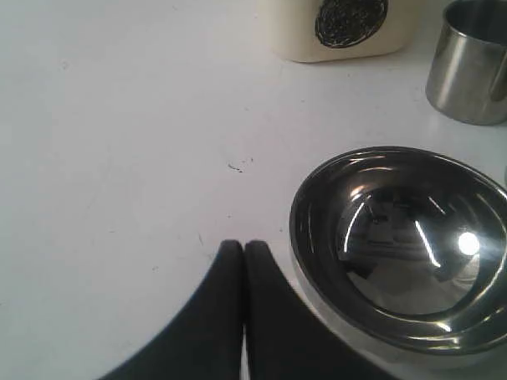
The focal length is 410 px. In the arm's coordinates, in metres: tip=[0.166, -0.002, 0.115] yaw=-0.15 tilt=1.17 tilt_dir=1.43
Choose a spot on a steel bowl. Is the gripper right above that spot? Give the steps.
Steel bowl: at (402, 247)
Spot straight below the gripper: below the image
Offset right in the image: about 0.093 m
Offset up in the image: about 0.077 m
Image right, in the arm's axes = (cos(yaw), sin(yaw)) = (cos(-0.15), sin(-0.15)) = (0.989, -0.149)
Image up, in the arm's axes = (-sin(yaw), cos(yaw)) = (0.149, 0.989)
Move = offset right * image right + offset up * image up = 0.093 * (0.989, -0.149) + 0.077 * (0.149, 0.989) = (0.103, 0.062) m
Target = tip + move = (0.166, -0.002) + (0.103, 0.062) = (0.269, 0.060) m
Length of the move = sqrt(0.103^2 + 0.062^2) = 0.120 m
Lined up (within 0.02 m)? 0.120 >= 0.02, so no
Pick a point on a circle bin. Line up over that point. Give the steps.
Circle bin: at (344, 16)
Spot straight below the gripper: below the image
Offset right in the image: about 0.095 m
Offset up in the image: about 0.302 m
Image right, in the arm's axes = (cos(yaw), sin(yaw)) = (cos(-0.15), sin(-0.15)) = (0.989, -0.149)
Image up, in the arm's axes = (-sin(yaw), cos(yaw)) = (0.149, 0.989)
Move = offset right * image right + offset up * image up = 0.095 * (0.989, -0.149) + 0.302 * (0.149, 0.989) = (0.139, 0.285) m
Target = tip + move = (0.166, -0.002) + (0.139, 0.285) = (0.305, 0.283) m
Length of the move = sqrt(0.139^2 + 0.285^2) = 0.317 m
Lined up before moving (within 0.02 m)? 0.317 >= 0.02, so no
